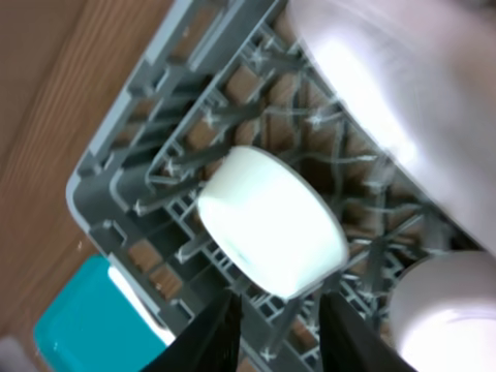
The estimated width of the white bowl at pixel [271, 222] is 10.8 centimeters.
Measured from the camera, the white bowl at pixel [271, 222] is 23.0 centimeters away.
